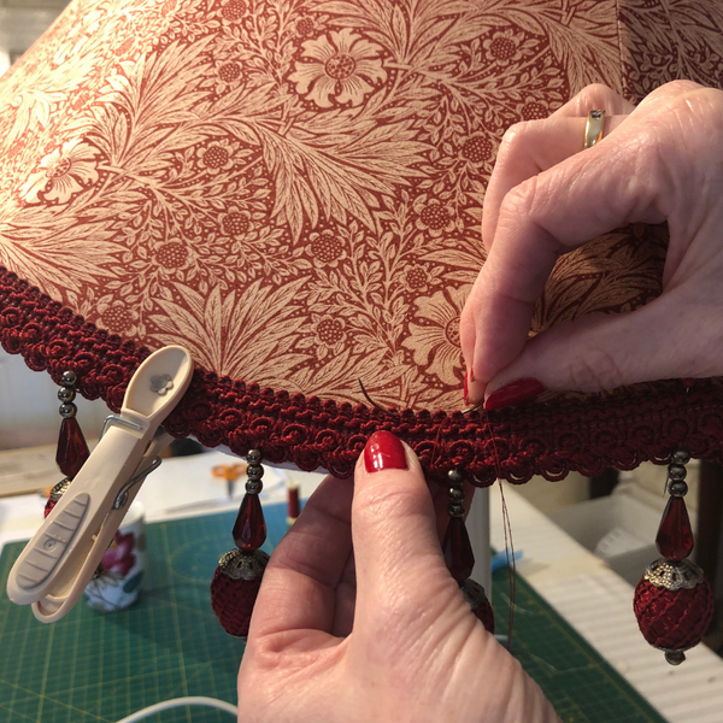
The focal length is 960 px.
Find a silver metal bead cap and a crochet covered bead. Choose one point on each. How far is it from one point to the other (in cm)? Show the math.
Silver metal bead cap: at (674, 575), depth ≈ 27.3 cm
Crochet covered bead: at (674, 613), depth ≈ 27.1 cm
Gap across the image ≈ 1.0 cm
Depth gap = 27.3 − 27.1 = 0.2 cm
Total distance = √(gap across the image² + depth gap²) = √(1.0² + 0.2²) = 1.0 cm
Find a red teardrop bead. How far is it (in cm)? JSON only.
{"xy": [458, 550], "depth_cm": 27.5}
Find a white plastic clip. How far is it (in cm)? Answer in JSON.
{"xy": [101, 491], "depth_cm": 26.0}
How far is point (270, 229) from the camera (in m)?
0.266
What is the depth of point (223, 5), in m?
0.276
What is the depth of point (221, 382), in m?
0.265
